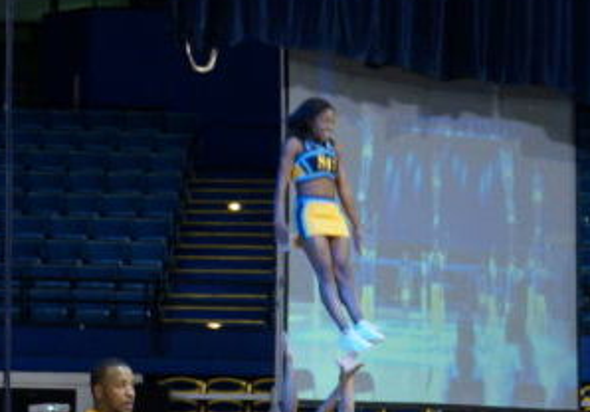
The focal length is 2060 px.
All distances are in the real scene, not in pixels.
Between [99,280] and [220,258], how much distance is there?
63.7 inches

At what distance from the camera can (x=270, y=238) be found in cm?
2269

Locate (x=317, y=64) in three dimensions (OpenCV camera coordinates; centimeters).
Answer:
(18, -113, 1661)

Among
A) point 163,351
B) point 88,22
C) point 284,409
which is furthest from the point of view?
point 88,22

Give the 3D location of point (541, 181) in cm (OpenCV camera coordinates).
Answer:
(213, -21, 1808)

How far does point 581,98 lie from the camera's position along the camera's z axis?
56.8 feet

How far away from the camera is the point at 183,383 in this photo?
70.0 ft

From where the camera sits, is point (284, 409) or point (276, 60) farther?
point (276, 60)

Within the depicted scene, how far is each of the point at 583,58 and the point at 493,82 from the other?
2.49 ft

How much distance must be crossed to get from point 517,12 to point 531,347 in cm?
294

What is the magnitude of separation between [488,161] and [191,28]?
3794 millimetres

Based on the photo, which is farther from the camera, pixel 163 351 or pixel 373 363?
pixel 163 351

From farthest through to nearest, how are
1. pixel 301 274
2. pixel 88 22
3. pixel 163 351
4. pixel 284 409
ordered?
1. pixel 88 22
2. pixel 163 351
3. pixel 301 274
4. pixel 284 409

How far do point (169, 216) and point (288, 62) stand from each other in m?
6.26

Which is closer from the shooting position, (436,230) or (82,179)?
(436,230)

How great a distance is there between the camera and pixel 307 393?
53.0 ft

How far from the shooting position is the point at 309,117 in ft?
38.2

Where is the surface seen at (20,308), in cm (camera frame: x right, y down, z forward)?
(-282, 104, 2108)

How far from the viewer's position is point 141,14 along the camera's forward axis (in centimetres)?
2541

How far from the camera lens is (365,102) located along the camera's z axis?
16890 millimetres

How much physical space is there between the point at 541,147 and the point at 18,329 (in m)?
5.83

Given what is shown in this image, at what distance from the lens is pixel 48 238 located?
21.7 m

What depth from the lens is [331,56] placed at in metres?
16.7
